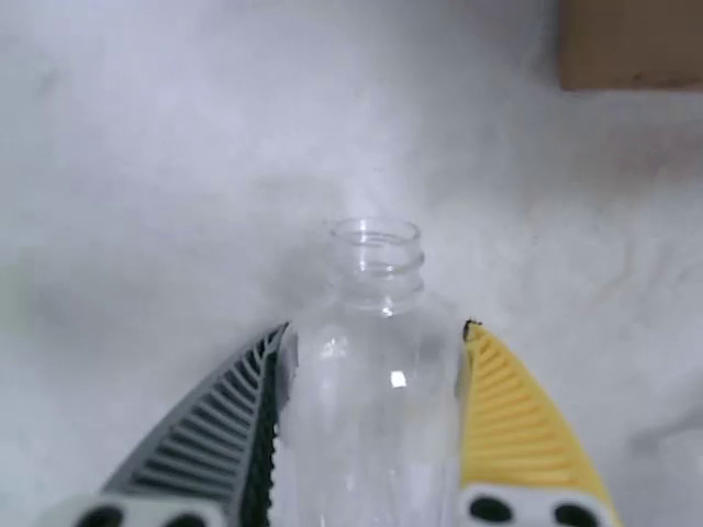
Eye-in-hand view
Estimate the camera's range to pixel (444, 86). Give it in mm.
approx. 115 mm
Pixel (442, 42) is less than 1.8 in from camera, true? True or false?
false
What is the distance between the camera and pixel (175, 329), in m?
approx. 0.136 m
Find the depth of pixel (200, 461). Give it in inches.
approx. 3.6 in
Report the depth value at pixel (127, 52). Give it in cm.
approx. 11.5 cm
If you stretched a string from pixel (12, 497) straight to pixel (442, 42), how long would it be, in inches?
approx. 7.2 in
